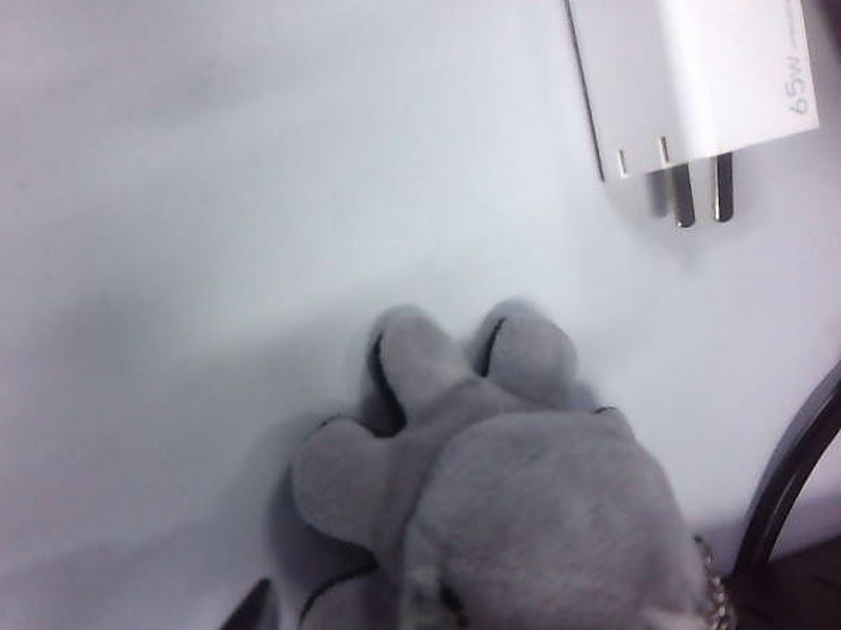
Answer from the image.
Give me the side offset to the white charger at column 701, row 79, measured from the fingertips.
a. 7.0 centimeters to the left
b. 7.0 centimeters to the right
b
Measured only along the gripper's pointing direction, how far away from the fingertips is the white charger at column 701, row 79?
a. 8.1 centimeters
b. 5.2 centimeters
a
The octopus at column 532, row 535 is to the right of the end effector, true?
a. No
b. Yes
b
